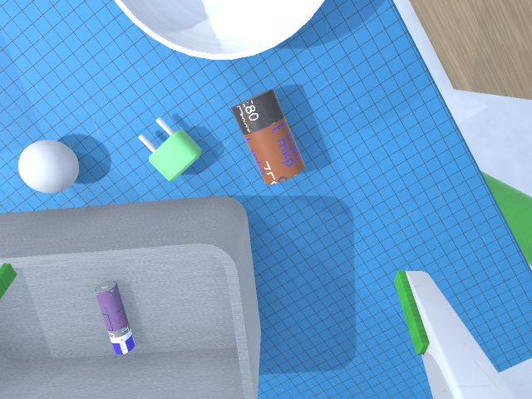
distance from camera to the bin located at column 154, row 297?
35 cm
tcp to the battery located at column 268, row 137 along the approach axis, how far
17 cm
In the left-right direction, how far is the charger located at column 173, row 152 from the fingers?
5 cm left
Could you tell me how far to the left or right the ball located at column 48, row 166 is from the fingers?
14 cm left
